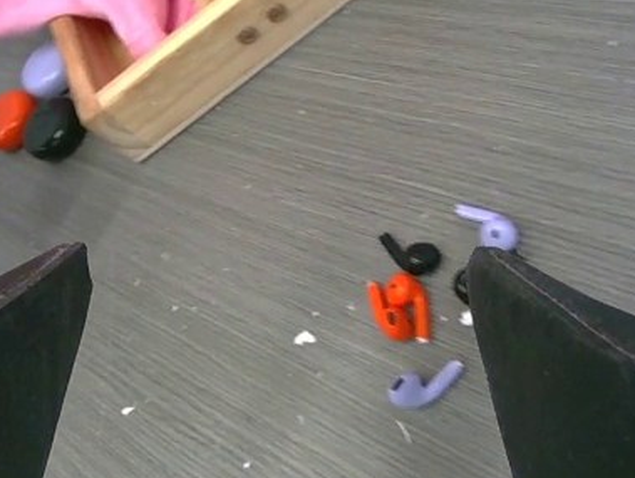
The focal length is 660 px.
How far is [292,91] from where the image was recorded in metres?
0.38

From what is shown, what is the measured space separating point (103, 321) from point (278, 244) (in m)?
0.12

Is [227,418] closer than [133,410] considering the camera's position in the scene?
Yes

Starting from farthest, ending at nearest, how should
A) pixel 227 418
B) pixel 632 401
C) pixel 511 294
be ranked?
pixel 227 418 → pixel 511 294 → pixel 632 401

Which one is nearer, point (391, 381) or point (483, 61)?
point (391, 381)

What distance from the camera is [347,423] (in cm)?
29.7

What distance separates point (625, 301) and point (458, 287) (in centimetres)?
6.5

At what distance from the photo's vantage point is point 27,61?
19.06 inches

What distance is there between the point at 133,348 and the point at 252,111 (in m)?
0.15

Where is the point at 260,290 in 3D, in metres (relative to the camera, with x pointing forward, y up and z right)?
(0.341, -0.026, -0.030)

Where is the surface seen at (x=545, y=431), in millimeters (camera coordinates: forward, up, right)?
(111, -31, 37)

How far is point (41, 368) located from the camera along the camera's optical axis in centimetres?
12.2

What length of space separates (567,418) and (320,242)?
0.784ft

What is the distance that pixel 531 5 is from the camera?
335 millimetres

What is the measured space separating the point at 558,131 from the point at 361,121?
0.10 metres

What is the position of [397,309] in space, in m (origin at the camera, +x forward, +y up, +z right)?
(0.294, -0.030, 0.035)

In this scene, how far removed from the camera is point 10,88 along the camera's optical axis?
0.52 metres

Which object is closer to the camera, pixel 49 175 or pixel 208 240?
pixel 208 240

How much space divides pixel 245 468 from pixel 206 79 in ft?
0.71

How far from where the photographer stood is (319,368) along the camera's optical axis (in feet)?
1.02

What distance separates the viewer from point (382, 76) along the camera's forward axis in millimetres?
359

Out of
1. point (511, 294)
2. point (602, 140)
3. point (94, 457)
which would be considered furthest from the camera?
point (94, 457)

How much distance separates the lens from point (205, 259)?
364 mm
